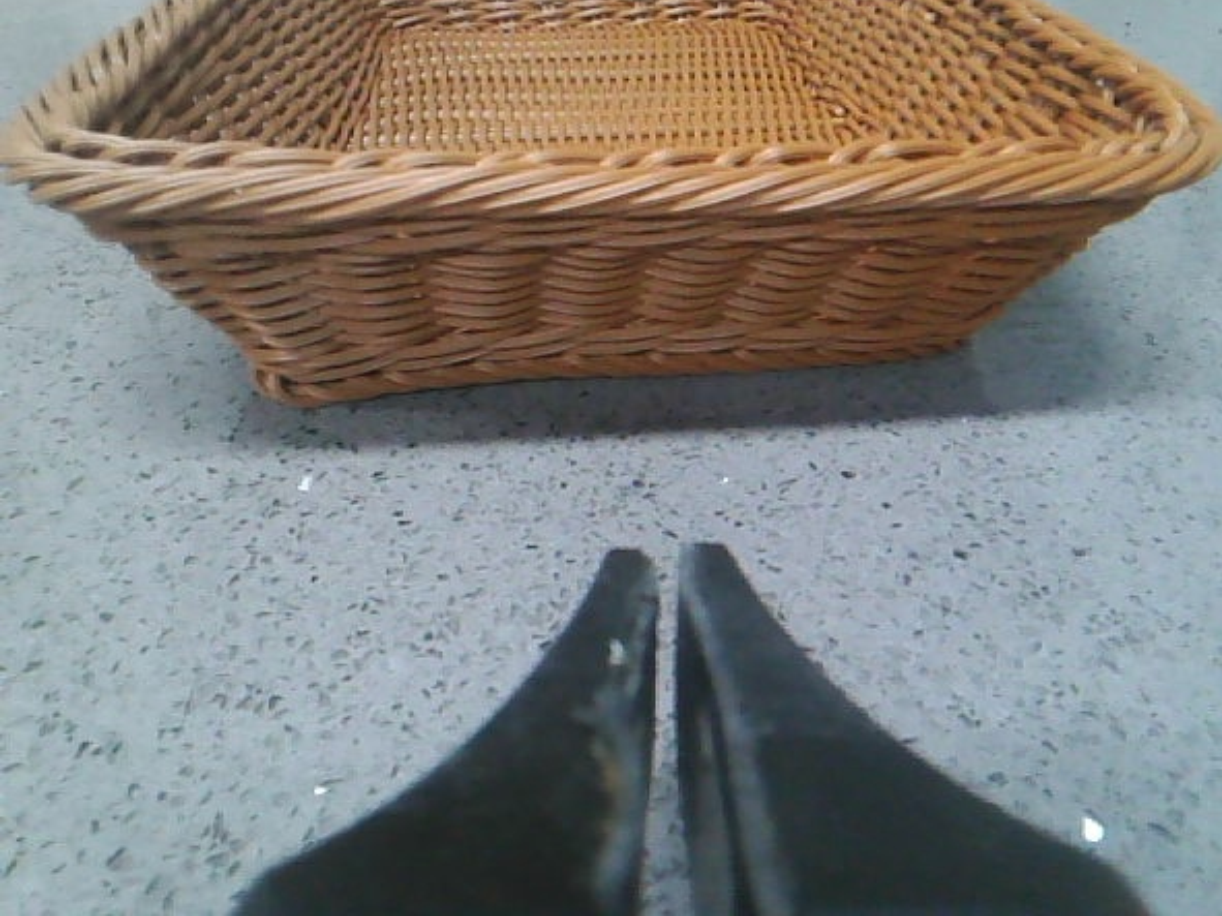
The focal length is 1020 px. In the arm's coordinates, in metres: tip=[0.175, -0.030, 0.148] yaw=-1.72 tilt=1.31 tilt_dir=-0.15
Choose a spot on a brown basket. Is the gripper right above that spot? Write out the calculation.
Brown basket: pixel (600, 296)
Spot straight below the gripper: (639, 873)
Error right in the picture ≈ -0.011 m
Error up in the picture ≈ 0.110 m
Picture right, in the arm's axes = (cos(yaw), sin(yaw)) = (cos(-1.72), sin(-1.72)) = (-0.149, -0.989)
Picture up, in the arm's axes = (-sin(yaw), cos(yaw)) = (0.989, -0.149)
Move = error right × picture right + error up × picture up = -0.011 × (-0.149, -0.989) + 0.110 × (0.989, -0.149) = (0.110, -0.006) m
Goal = tip + move = (0.175, -0.030) + (0.110, -0.006) = (0.285, -0.036) m
Length of the move = √(0.110² + (-0.006)²) = 0.110 m
Lined up (within 0.02 m)? 0.110 ≥ 0.02, so no
